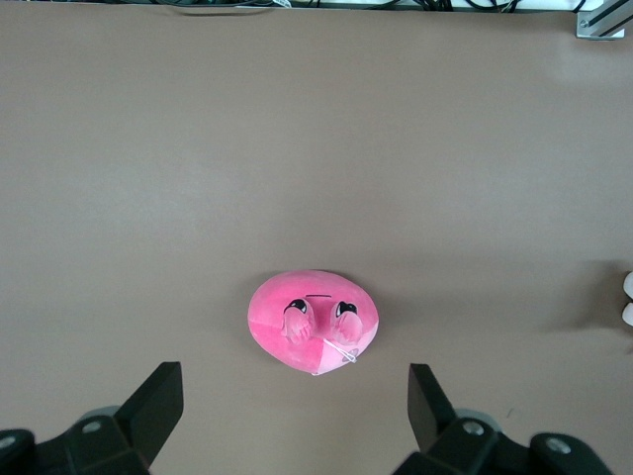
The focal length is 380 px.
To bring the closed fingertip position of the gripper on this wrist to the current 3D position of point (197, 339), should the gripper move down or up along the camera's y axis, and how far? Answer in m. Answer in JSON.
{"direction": "down", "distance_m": 0.101}

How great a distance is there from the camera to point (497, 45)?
633 millimetres

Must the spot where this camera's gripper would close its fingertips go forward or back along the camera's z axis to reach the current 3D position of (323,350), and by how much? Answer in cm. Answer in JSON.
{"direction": "forward", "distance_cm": 33.3}

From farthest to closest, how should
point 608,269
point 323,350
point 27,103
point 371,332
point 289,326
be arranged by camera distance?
point 608,269, point 27,103, point 371,332, point 323,350, point 289,326

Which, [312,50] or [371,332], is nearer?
[371,332]

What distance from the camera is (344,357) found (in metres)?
0.515

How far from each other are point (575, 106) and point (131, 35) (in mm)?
743

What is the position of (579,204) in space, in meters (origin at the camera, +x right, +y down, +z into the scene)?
(0.444, -0.064, 0.650)

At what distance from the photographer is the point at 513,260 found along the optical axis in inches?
25.61

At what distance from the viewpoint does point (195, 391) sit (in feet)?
2.101

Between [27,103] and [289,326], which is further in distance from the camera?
[27,103]

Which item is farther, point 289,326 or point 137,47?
point 137,47

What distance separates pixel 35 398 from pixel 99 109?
48.7 centimetres

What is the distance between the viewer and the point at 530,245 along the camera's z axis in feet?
2.133

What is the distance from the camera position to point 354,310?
1.564 feet

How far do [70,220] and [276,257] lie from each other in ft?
1.115

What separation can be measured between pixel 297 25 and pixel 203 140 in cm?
24.1

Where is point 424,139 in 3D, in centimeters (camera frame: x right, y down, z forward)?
(17.5, -17.0, 63.5)

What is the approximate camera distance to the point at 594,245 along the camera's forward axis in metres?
0.655

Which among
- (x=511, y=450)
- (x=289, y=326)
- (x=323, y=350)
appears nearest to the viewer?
(x=511, y=450)

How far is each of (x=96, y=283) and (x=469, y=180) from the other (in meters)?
0.641

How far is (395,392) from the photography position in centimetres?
65.3

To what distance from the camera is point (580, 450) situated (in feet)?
0.306

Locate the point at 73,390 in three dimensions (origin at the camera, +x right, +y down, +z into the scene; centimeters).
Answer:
(-40.9, 24.7, 63.2)

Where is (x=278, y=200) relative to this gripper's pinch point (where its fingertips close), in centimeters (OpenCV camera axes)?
(-5.7, -13.0, 46.6)

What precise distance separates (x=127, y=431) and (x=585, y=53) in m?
0.818

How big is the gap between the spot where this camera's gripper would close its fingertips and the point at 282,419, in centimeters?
54.2
